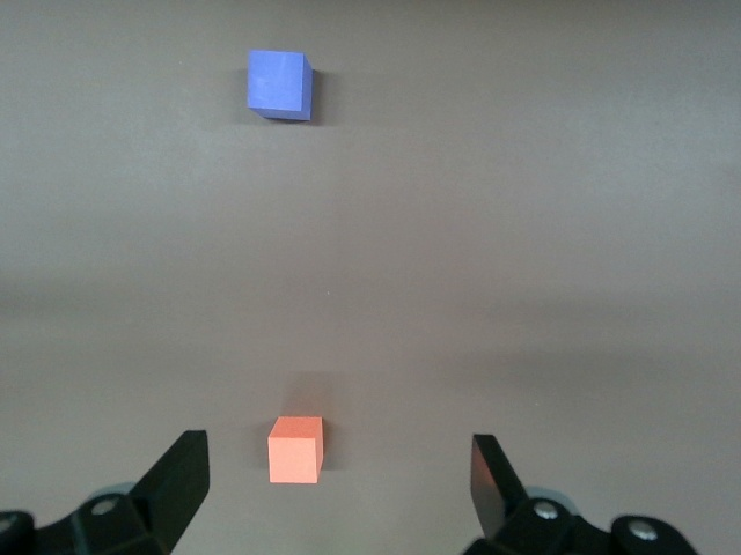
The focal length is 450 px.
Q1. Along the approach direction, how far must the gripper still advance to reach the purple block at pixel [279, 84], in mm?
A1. about 350 millimetres

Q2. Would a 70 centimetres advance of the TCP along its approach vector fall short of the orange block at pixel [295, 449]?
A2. nope

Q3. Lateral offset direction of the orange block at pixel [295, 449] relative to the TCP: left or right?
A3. left

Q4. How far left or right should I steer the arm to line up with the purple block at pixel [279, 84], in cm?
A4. left 8.8 centimetres

